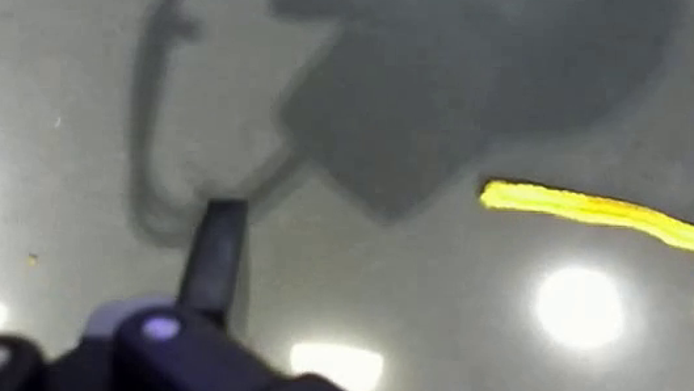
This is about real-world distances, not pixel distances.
distance the point at 638,53 to the point at 63,249: 12.8 inches
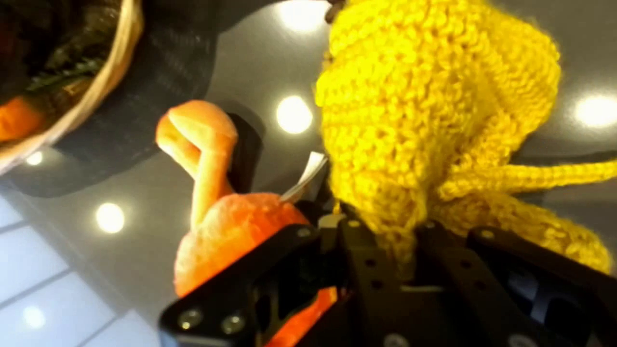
distance the point at 436,260 to the point at 347,236: 1.2 inches
